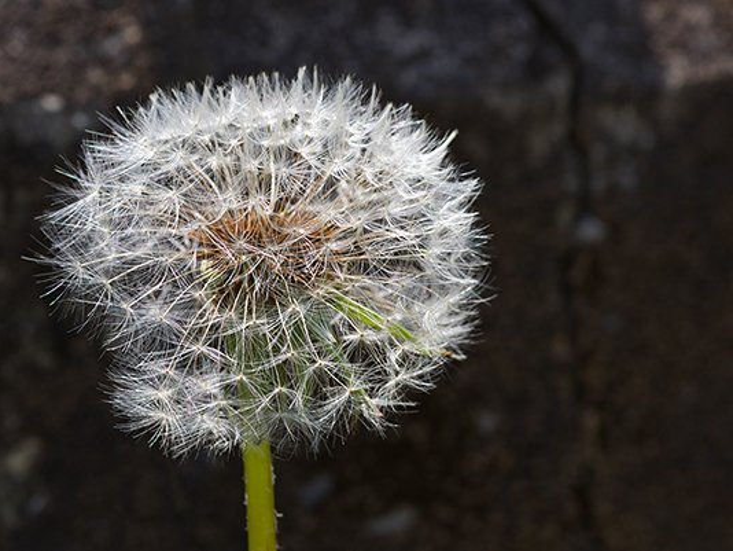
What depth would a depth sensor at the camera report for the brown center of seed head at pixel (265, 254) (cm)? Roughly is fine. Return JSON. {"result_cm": 16}
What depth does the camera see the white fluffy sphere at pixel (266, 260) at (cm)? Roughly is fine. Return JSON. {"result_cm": 16}
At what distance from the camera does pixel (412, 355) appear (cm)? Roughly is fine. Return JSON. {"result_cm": 17}
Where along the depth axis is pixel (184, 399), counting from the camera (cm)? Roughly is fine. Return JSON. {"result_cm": 16}
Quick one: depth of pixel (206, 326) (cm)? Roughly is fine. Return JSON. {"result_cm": 16}
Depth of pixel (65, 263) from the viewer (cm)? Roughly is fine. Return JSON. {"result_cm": 17}
